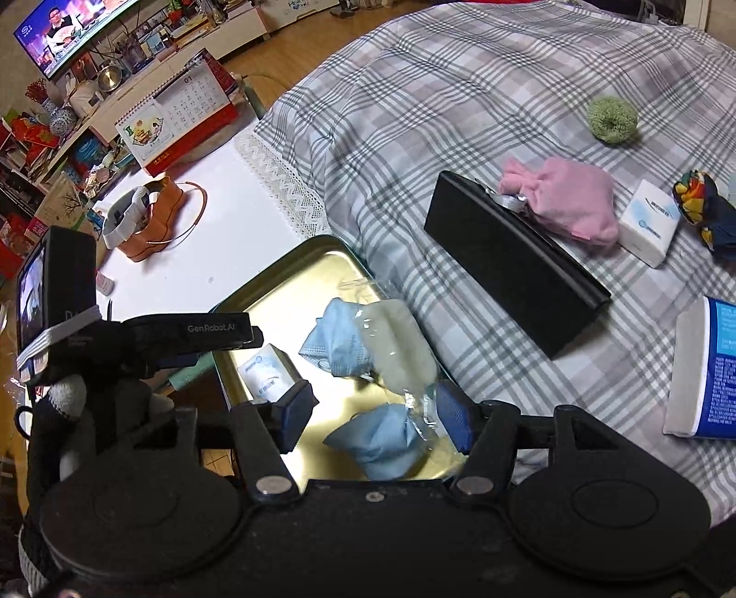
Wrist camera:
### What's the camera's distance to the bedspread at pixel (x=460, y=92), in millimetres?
364mm.

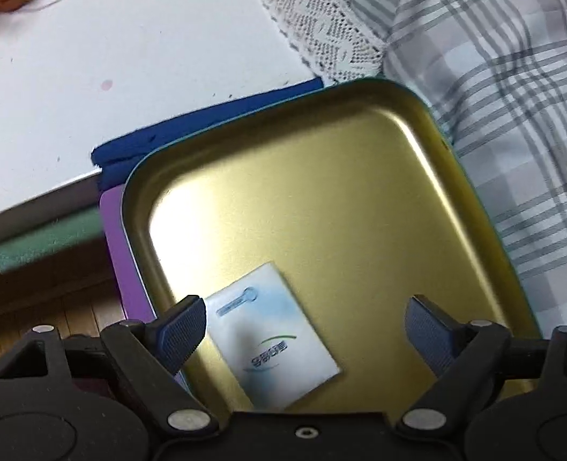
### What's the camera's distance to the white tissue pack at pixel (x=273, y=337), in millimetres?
199mm.

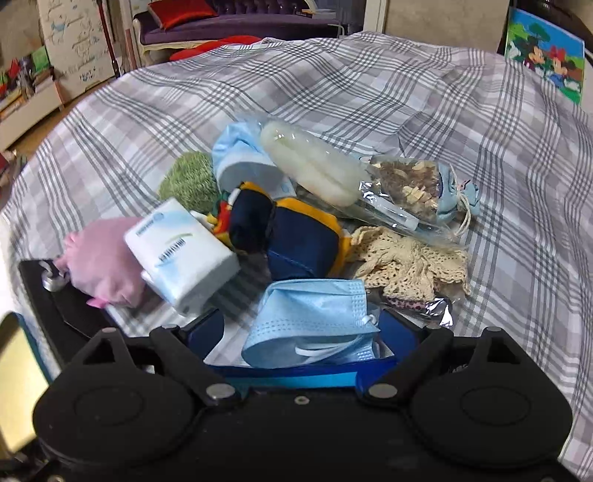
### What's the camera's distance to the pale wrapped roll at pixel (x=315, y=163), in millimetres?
181mm.

